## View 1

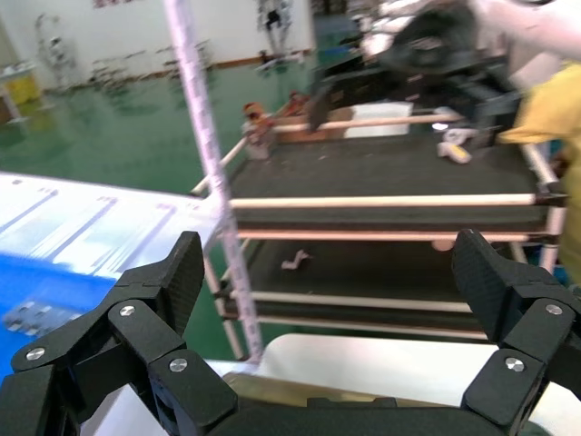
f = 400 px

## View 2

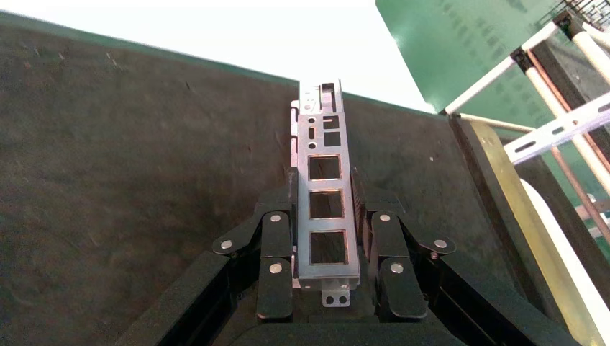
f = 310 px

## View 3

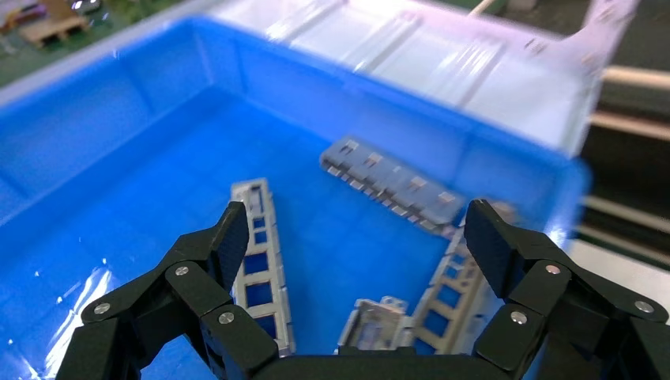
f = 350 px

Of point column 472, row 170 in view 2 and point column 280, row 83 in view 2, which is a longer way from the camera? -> Point column 472, row 170 in view 2.
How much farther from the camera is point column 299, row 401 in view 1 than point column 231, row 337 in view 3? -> 54.0 centimetres.
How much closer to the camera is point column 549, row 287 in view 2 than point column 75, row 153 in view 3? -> 4.8 centimetres.
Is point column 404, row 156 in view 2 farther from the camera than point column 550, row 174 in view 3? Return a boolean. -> True
